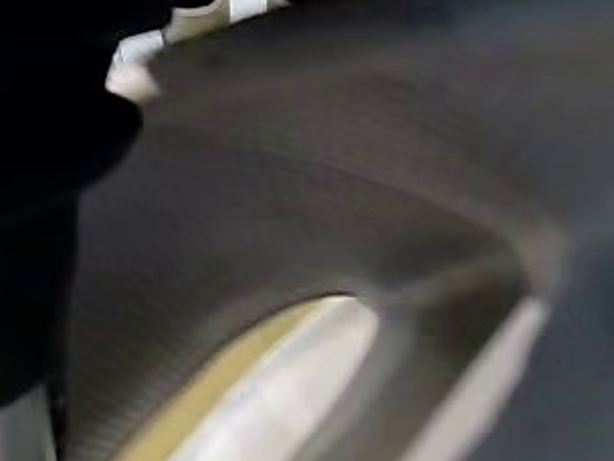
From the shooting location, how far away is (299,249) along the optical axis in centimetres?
11.0

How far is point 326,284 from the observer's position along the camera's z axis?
0.120m

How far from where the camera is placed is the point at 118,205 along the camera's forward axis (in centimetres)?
8.6

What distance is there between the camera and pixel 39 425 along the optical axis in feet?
0.206

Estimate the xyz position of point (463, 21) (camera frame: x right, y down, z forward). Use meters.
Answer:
(0.023, -0.031, 0.092)

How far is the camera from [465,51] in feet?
0.308

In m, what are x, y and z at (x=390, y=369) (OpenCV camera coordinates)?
(0.018, 0.029, 0.135)

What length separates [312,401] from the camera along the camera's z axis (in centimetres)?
13.9

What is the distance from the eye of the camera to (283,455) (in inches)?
5.37

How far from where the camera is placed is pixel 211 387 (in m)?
0.134

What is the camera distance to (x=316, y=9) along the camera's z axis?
3.39 inches

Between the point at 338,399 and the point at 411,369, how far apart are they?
0.058 ft

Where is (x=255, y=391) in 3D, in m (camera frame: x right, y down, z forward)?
(-0.012, 0.037, 0.144)
